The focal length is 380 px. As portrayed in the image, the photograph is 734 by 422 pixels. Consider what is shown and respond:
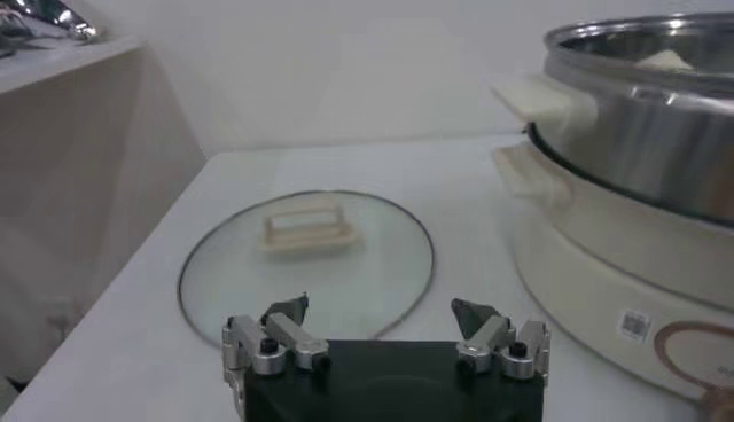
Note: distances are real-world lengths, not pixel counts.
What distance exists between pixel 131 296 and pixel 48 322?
79.0 cm

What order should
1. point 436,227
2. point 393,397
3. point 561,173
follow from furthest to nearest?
point 436,227, point 561,173, point 393,397

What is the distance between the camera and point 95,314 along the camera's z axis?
1.229 ft

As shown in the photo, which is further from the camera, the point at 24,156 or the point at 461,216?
the point at 24,156

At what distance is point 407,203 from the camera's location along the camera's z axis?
51.4cm

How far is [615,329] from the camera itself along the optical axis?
0.272 m

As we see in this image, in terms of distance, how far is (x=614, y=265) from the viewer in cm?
25.9

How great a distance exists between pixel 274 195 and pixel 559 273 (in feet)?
1.261

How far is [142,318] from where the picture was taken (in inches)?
14.42

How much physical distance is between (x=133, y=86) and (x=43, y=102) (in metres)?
0.162

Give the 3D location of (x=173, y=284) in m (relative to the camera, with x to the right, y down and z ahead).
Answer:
(-0.210, 0.078, 0.404)

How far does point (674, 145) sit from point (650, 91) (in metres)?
0.031

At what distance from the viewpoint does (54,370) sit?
323 mm

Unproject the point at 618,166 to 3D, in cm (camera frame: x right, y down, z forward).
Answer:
(15.2, -2.8, 22.7)

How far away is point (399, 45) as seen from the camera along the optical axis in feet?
2.007

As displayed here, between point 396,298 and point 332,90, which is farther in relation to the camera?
point 332,90

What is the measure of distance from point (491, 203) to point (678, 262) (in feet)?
0.931

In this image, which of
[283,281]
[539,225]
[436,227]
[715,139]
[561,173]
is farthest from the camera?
[436,227]

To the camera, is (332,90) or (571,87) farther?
(332,90)

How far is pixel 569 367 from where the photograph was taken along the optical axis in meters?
0.297

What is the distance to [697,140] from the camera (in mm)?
190

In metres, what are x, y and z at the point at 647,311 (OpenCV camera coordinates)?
(0.186, 0.066, 0.249)

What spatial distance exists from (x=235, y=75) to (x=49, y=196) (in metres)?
0.465
